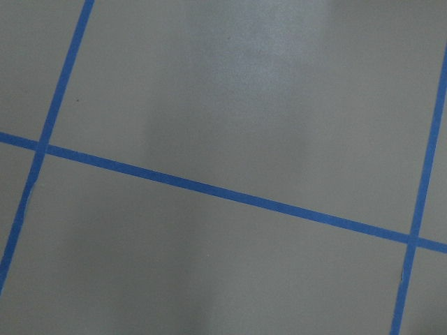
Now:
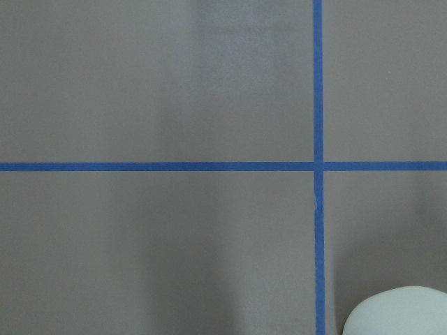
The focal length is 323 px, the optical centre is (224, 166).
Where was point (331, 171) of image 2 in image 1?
[424, 249]
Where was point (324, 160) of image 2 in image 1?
[420, 236]
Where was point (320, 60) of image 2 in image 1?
[436, 135]
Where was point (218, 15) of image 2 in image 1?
[347, 62]
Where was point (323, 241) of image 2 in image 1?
[401, 319]
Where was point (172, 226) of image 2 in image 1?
[252, 267]
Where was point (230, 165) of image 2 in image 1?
[326, 218]
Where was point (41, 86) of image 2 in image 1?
[146, 83]
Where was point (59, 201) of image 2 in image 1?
[137, 212]
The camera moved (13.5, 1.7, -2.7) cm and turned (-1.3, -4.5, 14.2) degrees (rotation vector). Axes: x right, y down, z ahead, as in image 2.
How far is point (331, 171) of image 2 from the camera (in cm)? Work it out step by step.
Match in image 1: (424, 249)
Lens distortion: small
Without the rotation = (424, 249) rotated by (1.3, 4.5, -14.2) degrees = (474, 188)
Parallax in x = 474 − 331 = 143 px
Pixels from centre = 474 − 224 = 250 px
Depth = (focal length × move right − pixels from centre × move ahead) ÷ parallax = (323 × 13.5 − 250 × (-2.7)) ÷ 143 = (4360.5 − (-675)) ÷ 143 = 5035.5 ÷ 143 = 35.2 cm
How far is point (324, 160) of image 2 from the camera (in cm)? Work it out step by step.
Match in image 1: (420, 236)
Lens distortion: small
Without the rotation = (420, 236) rotated by (1.3, 4.5, -14.2) degrees = (467, 176)
Parallax in x = 467 − 324 = 143 px
Pixels from centre = 467 − 224 = 243 px
Depth = (focal length × move right − pixels from centre × move ahead) ÷ parallax = (323 × 13.5 − 243 × (-2.7)) ÷ 143 = (4360.5 − (-656.1)) ÷ 143 = 5016.6 ÷ 143 = 35.1 cm
